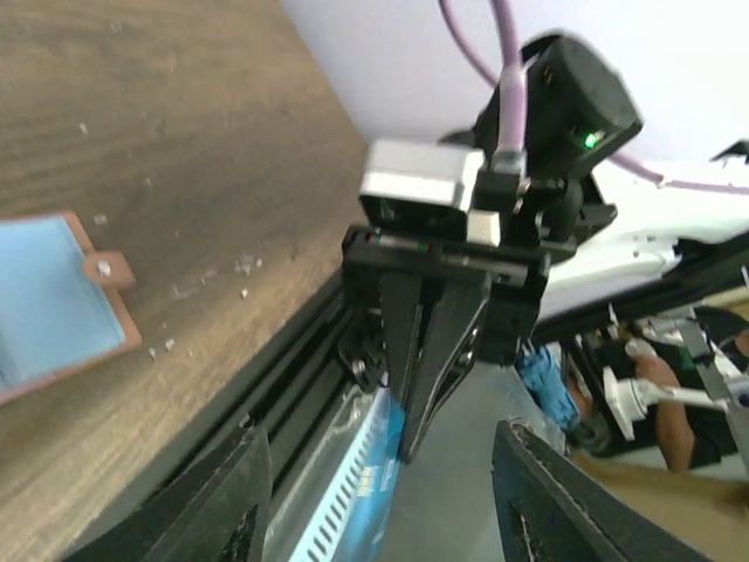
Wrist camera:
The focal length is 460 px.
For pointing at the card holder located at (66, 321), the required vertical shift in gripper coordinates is down.
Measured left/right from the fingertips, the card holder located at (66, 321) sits 20 centimetres left.
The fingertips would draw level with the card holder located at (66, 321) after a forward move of 17 centimetres.
